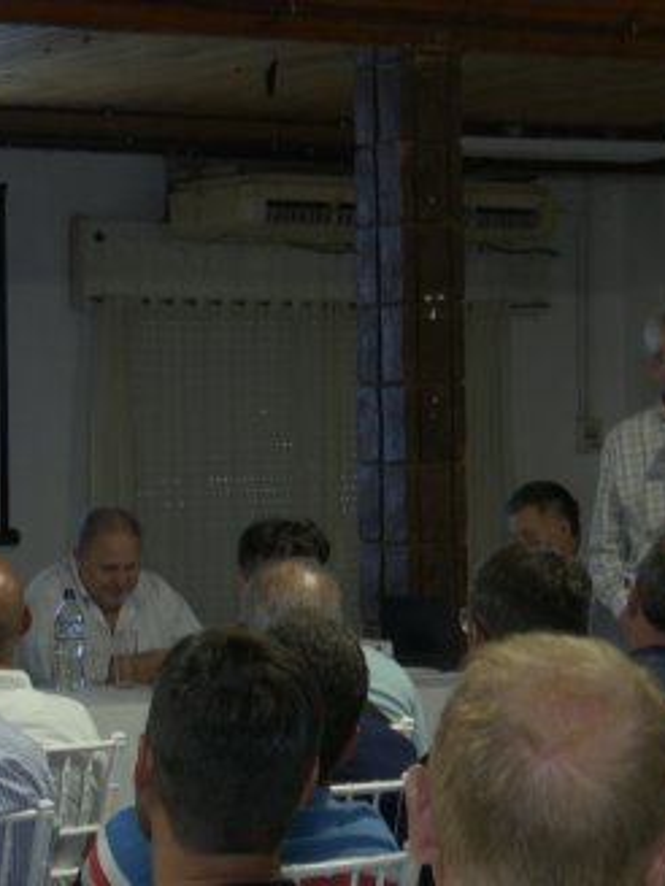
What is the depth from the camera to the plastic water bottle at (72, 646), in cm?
560.2
